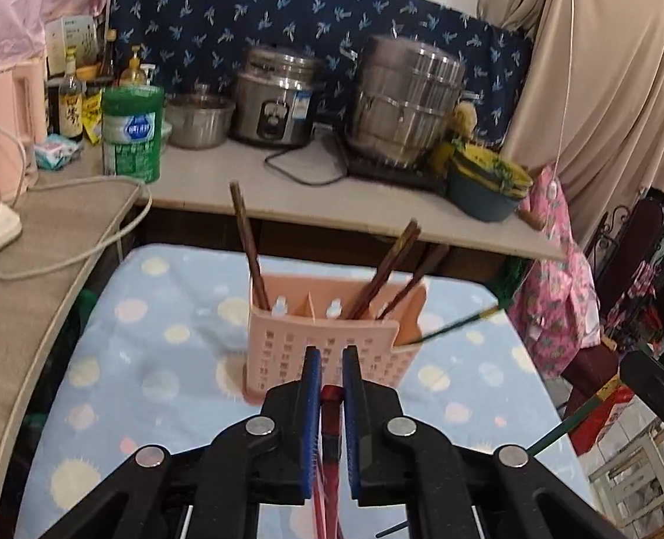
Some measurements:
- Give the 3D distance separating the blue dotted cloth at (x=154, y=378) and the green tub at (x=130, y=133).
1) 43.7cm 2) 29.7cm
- 1
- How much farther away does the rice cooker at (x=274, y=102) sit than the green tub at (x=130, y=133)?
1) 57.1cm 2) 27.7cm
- 2
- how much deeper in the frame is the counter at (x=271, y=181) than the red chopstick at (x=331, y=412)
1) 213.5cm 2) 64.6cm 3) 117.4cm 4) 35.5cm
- 2
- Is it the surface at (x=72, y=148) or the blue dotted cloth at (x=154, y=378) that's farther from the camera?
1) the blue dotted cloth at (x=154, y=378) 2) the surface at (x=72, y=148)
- 2
